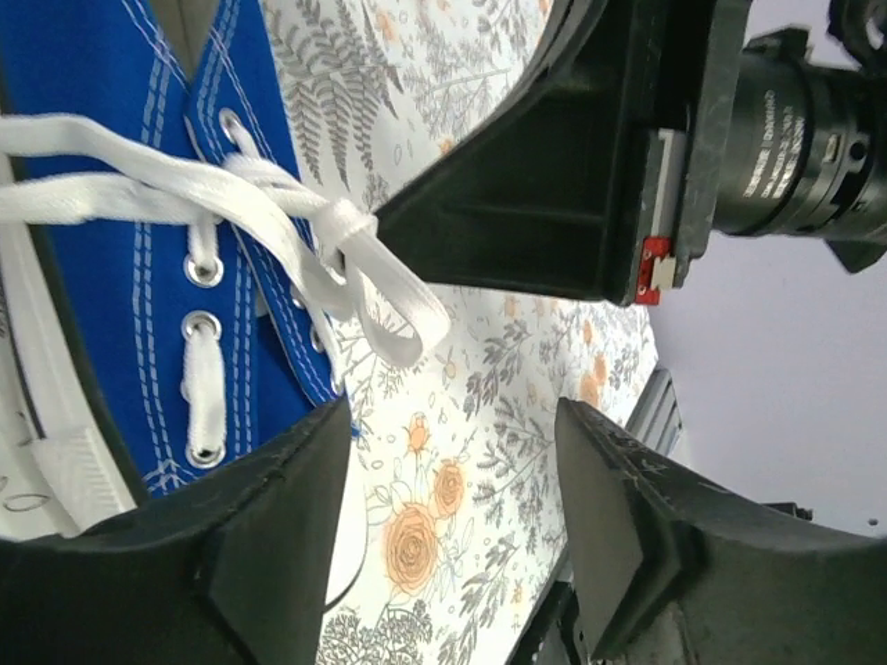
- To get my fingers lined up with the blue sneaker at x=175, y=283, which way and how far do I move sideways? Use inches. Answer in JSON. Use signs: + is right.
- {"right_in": -3}
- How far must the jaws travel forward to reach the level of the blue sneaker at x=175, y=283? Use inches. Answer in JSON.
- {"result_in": 1}
